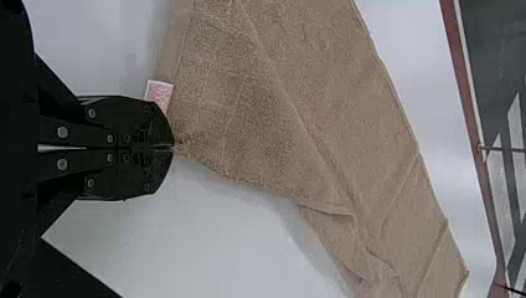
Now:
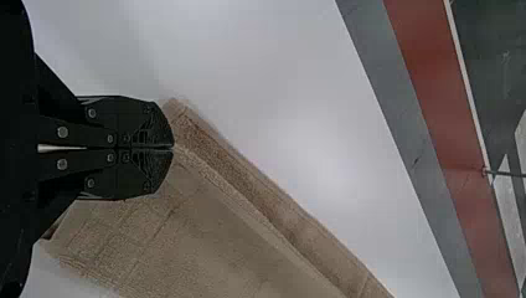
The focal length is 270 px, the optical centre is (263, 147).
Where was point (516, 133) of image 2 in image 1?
[509, 113]
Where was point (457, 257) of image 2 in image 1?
hidden
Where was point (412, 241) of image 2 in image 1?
[451, 129]
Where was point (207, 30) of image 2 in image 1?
out of view
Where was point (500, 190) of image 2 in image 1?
[492, 166]
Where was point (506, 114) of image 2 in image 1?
[501, 95]
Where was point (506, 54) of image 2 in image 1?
[503, 34]
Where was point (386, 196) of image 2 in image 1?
[433, 70]
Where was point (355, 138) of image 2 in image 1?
out of view
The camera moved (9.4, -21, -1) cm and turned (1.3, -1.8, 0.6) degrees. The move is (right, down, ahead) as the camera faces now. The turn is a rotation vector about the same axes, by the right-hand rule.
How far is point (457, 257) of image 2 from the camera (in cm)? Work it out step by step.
Same point in image 1: hidden, so can't triangulate
Depth by eye ≈ 263.2 cm
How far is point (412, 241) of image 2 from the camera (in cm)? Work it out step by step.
Same point in image 1: (451, 129)
Lens distortion: small
Corrected for the turn = (451, 129) rotated by (-1.3, 1.8, -0.6) degrees = (463, 133)
Parallax in y = 133 - 241 = -108 px
Pixels from centre = 133 - 147 = -14 px
Depth = (focal length · move down - pixels from centre · move ahead) / parallax = (270 · (-21) - (-14) · (-1)) / (-108) = (-5670 - 14) / (-108) = -5684 / (-108) = 52.6 cm
